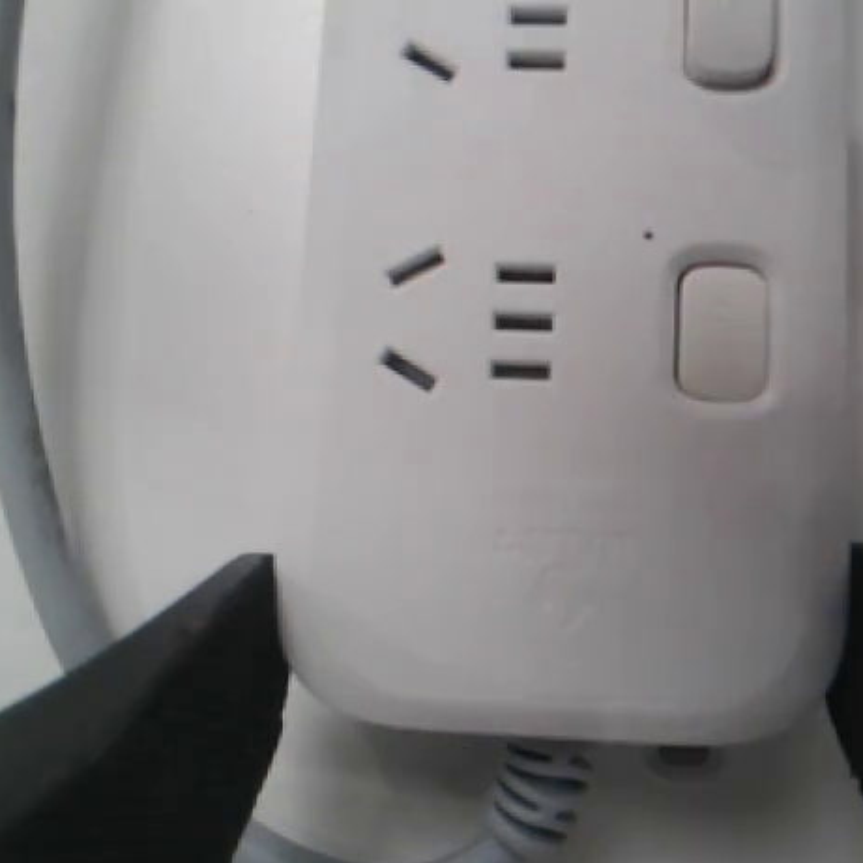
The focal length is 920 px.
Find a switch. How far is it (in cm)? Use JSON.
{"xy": [721, 298], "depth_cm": 11.4}
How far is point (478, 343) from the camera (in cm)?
11.4
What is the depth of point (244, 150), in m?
0.149
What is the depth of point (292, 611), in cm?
10.8
